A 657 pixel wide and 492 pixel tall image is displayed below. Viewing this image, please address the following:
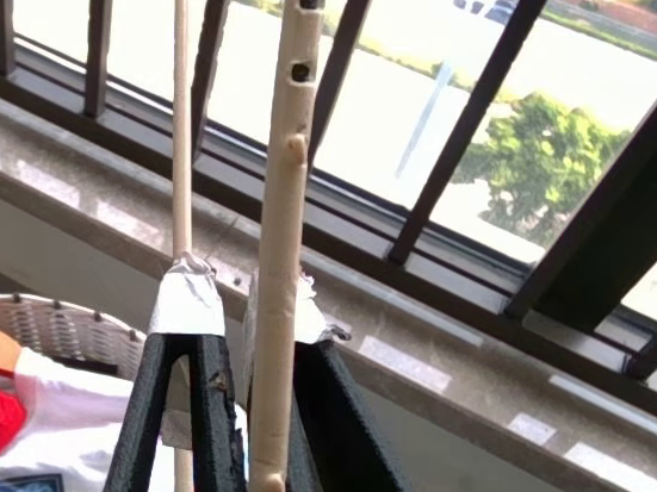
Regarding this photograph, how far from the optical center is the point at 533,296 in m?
0.825

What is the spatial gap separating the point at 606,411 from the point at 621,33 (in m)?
0.391

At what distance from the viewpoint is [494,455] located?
2.841 feet

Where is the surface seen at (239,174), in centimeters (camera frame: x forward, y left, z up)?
(88.2, 10.3, 8.1)

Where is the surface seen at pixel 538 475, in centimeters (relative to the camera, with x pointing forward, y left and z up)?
(83.8, -21.2, -23.8)

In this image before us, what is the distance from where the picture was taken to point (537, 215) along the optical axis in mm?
853

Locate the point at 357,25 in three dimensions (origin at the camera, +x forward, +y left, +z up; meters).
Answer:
(0.716, -0.021, 0.192)

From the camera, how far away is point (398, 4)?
2.374ft

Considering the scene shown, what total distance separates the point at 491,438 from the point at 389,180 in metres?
0.289

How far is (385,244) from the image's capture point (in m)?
0.868

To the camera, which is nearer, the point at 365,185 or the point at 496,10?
the point at 496,10

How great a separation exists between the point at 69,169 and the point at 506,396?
55.4 centimetres

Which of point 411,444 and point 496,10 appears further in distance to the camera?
point 411,444

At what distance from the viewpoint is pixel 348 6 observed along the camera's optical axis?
70.7 centimetres

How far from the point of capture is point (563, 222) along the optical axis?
84.3 centimetres

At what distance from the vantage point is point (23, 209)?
89.2 centimetres

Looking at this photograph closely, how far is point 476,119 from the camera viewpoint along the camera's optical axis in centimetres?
73.3

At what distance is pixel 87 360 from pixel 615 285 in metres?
0.517

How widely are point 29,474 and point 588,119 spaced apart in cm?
58.1

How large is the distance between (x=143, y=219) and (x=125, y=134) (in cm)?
10.0

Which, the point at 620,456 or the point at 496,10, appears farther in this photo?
the point at 620,456
